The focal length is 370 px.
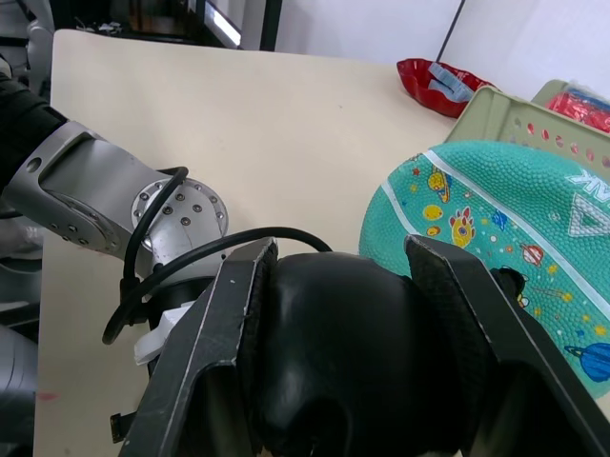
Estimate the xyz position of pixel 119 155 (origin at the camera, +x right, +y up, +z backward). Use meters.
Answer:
(-0.113, 0.042, -0.223)

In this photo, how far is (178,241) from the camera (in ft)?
0.684

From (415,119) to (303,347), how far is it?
645 mm

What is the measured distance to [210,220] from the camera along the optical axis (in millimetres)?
224

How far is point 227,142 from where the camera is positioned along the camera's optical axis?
45.0 centimetres

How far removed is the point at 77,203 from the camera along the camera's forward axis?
0.204 metres

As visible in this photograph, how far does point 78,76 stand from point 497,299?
59.7cm

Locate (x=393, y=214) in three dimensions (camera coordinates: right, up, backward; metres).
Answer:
(0.057, 0.007, -0.245)

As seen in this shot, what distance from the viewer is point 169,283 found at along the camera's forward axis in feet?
0.644

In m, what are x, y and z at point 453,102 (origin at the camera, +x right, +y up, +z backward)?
(0.263, 0.221, -0.664)

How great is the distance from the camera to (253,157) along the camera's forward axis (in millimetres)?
435

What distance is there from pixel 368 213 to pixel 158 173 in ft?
0.458

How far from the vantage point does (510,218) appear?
0.223m

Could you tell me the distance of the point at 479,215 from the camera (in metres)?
0.232

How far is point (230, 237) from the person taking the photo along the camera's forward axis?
0.610ft

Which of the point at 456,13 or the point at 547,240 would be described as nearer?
the point at 547,240

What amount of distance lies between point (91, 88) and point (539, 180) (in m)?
0.521

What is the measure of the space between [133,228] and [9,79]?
10.8 centimetres

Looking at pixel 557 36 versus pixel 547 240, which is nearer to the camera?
pixel 547 240

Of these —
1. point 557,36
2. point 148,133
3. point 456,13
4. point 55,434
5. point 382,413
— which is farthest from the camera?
point 456,13

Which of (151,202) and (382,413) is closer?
(382,413)

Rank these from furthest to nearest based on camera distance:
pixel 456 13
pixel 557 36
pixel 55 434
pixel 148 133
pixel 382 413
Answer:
pixel 456 13 > pixel 557 36 > pixel 148 133 > pixel 55 434 > pixel 382 413
